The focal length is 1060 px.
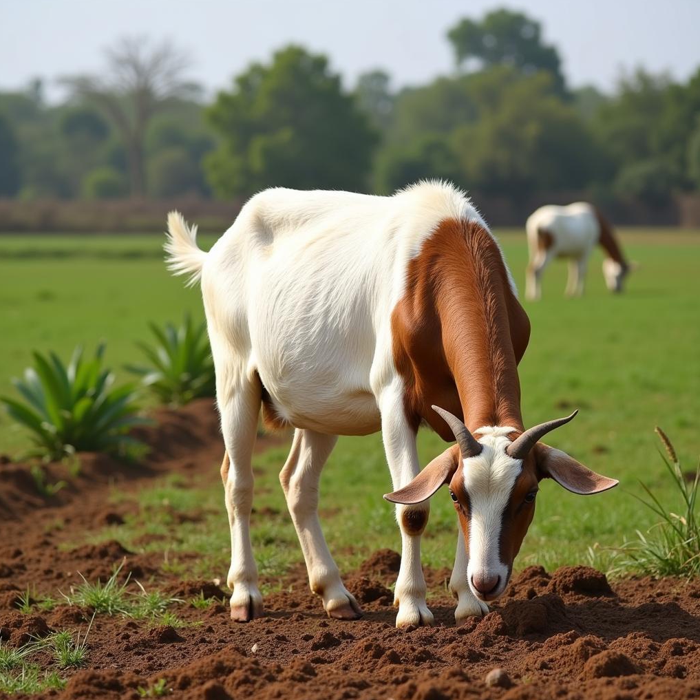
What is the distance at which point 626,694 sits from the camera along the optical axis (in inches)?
149

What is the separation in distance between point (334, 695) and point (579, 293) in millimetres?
25388

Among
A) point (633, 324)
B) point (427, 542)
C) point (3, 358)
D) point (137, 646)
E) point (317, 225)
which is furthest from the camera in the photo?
point (633, 324)

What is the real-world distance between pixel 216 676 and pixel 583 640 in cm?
151

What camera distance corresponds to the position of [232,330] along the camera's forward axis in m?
6.14

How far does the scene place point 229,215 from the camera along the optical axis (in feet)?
239

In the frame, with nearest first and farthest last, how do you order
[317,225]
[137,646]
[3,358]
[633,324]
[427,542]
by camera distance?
[137,646], [317,225], [427,542], [3,358], [633,324]

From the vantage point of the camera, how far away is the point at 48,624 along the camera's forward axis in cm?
536

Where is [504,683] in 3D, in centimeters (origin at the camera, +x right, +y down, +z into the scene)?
(58, 125, 395)

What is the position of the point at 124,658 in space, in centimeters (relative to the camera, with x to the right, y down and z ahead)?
(-101, 138, 475)

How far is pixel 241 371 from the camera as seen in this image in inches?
242

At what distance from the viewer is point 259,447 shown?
11.4 meters

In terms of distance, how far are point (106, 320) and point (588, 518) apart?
17.4m

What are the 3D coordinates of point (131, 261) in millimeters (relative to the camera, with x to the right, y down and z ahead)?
(-9630, -3877, 46589)

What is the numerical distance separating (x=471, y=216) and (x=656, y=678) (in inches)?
95.3

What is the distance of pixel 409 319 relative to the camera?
500 centimetres

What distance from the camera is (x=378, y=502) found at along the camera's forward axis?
8360 mm

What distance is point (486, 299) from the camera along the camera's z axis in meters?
4.89

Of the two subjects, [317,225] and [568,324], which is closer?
[317,225]

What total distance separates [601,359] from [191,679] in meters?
13.4

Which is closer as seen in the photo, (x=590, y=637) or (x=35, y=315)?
(x=590, y=637)

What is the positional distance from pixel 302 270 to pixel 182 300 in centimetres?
2318

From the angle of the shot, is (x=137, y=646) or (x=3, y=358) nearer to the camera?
(x=137, y=646)
